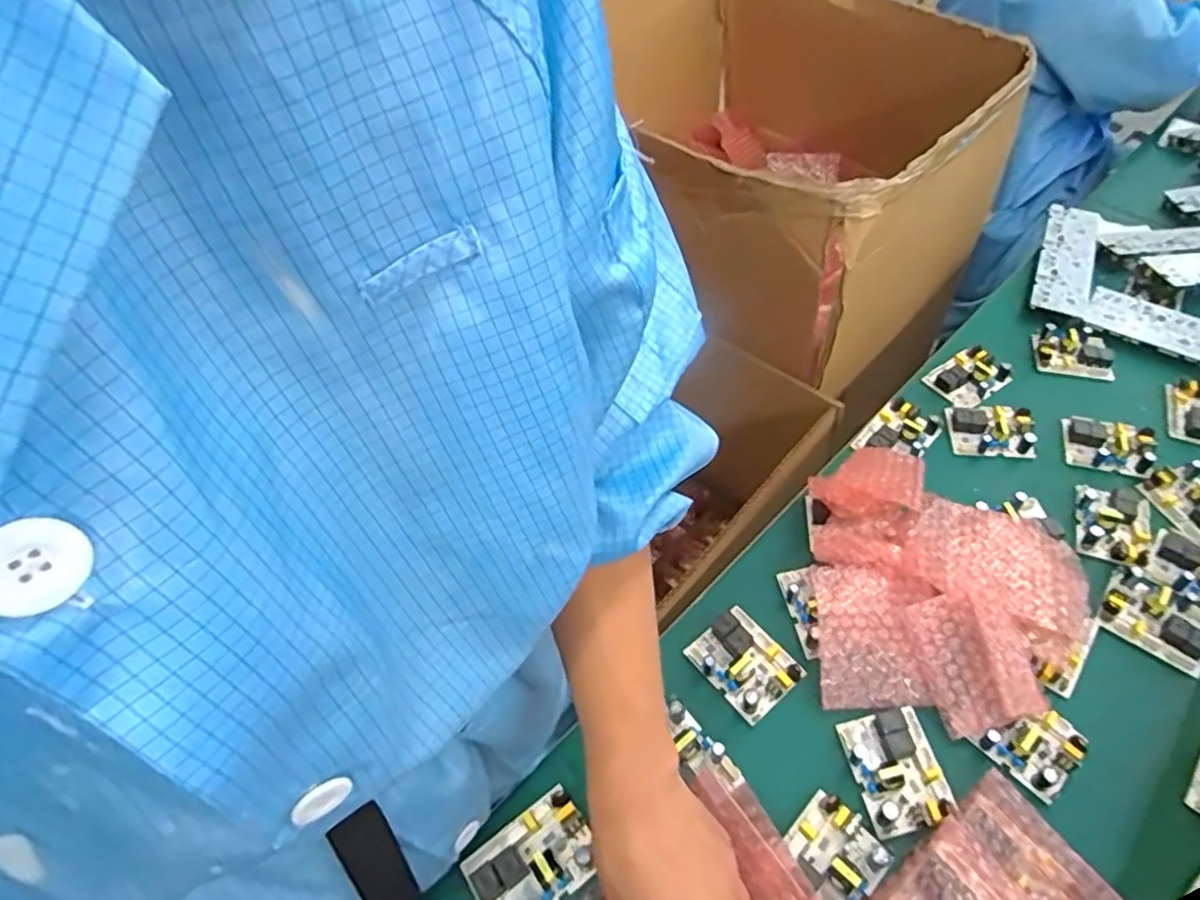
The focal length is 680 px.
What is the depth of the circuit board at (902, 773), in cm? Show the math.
Edge pixels: (874, 713), (920, 830)
Actual span: about 9.1 cm
Apparent span = sqrt((920 - 874)^2 + (830 - 713)^2) = 126 px
Distance = focal length * actual span / apparent span = 680 * 9.1 / 126 = 49.1 cm
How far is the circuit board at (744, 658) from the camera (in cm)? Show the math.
Edge pixels: (708, 627), (780, 700)
Actual span: about 8.2 cm
Apparent span = sqrt((780 - 708)^2 + (700 - 627)^2) = 103 px
Distance = focal length * actual span / apparent span = 680 * 8.2 / 103 = 54.1 cm
